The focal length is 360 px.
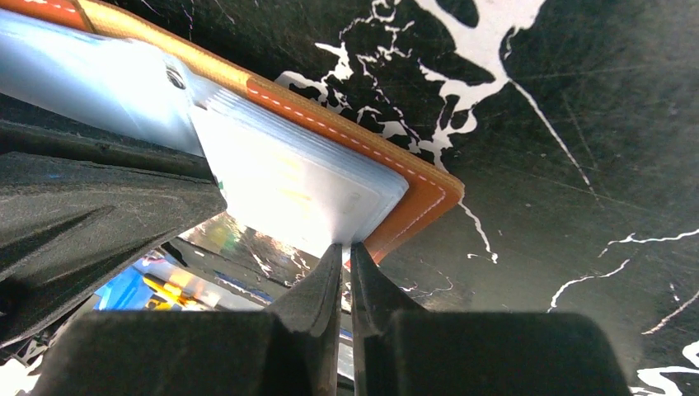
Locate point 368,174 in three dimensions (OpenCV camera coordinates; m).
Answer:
(0.005, -0.007, 0.092)

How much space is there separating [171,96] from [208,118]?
1.7 centimetres

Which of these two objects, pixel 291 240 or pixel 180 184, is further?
pixel 291 240

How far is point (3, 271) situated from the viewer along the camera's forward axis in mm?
95

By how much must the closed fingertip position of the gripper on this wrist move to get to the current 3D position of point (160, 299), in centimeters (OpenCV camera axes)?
(-41.1, 19.2, 62.2)

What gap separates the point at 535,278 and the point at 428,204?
53 millimetres

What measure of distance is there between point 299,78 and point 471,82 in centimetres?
4.2

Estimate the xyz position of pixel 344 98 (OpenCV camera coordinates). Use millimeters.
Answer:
(-1, -25, 88)

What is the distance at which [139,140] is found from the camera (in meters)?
0.118

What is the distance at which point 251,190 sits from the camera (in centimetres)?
12.1

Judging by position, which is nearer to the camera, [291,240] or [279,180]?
[279,180]

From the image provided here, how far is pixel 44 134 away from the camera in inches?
3.92

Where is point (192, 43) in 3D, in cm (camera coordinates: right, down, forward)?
(-4.2, -4.2, 9.4)

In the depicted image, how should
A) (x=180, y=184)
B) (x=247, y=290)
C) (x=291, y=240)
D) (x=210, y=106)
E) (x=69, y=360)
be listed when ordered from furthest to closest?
1. (x=247, y=290)
2. (x=291, y=240)
3. (x=180, y=184)
4. (x=210, y=106)
5. (x=69, y=360)

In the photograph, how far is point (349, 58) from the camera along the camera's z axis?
77 millimetres

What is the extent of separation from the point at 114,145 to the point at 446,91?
10.0 cm

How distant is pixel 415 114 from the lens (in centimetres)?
8.2

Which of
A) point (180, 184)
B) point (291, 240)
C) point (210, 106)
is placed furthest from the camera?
point (291, 240)

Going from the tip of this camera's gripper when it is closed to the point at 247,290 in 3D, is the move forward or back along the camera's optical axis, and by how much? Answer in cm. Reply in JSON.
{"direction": "forward", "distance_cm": 23.5}

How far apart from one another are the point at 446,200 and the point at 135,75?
90 millimetres

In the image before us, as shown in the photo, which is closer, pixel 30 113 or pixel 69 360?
pixel 69 360

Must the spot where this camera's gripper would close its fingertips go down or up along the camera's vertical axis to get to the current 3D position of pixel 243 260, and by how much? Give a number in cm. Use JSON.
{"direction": "down", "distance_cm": 2.7}

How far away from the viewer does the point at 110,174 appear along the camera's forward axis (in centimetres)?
10.3

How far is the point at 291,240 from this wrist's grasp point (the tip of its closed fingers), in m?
0.024

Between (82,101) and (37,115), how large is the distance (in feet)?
0.039

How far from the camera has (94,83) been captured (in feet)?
0.330

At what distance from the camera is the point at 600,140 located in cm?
6.8
